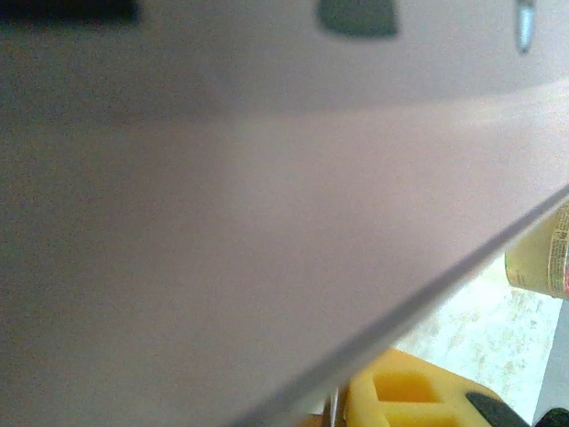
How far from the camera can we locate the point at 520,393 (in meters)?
0.392

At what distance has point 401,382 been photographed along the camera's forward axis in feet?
0.218

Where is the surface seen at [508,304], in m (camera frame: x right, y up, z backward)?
(0.200, -0.081, -0.320)

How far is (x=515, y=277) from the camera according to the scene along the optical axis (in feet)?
0.982

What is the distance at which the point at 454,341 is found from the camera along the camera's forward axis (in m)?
0.249

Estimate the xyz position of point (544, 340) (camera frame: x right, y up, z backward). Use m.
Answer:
(0.310, -0.151, -0.429)

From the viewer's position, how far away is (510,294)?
31.9 cm

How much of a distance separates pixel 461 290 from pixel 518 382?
22.4 cm

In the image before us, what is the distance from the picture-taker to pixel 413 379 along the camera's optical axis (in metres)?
0.067

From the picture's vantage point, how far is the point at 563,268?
26.7 centimetres

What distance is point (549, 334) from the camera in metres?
0.443

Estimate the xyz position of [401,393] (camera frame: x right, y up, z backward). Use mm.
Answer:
(21, -32, -64)

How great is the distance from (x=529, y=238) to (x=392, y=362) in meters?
0.267

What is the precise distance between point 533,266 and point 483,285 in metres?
0.048

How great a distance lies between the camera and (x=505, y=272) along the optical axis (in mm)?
301
